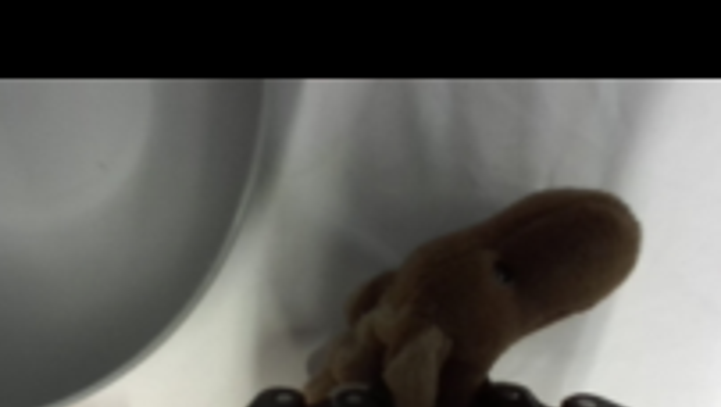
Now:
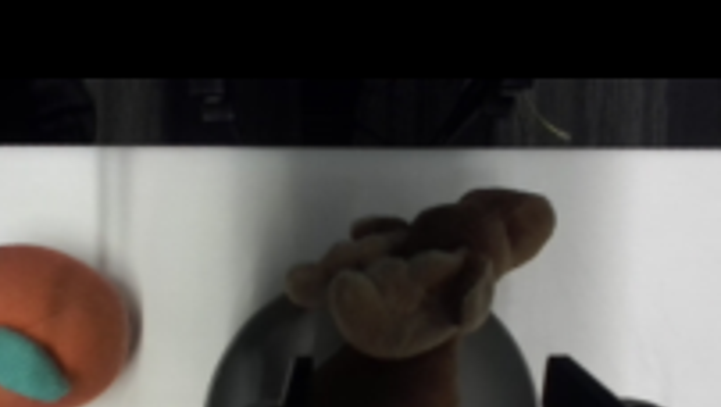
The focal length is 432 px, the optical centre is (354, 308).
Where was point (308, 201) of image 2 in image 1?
out of view
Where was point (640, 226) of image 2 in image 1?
out of view
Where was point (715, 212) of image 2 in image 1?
out of view
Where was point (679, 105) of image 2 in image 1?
out of view
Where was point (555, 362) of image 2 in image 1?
on the gripper
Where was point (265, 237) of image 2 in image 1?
out of view
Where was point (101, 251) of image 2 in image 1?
out of view
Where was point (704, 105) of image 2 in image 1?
out of view
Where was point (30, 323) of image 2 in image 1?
out of view
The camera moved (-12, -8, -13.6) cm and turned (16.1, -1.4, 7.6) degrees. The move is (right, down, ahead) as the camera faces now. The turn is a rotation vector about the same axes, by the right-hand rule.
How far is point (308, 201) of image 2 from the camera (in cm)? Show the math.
Same point in image 1: out of view, so can't triangulate
Depth ≈ 27.6 cm
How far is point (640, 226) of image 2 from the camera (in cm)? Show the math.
Same point in image 1: out of view, so can't triangulate
Depth ≈ 29.4 cm
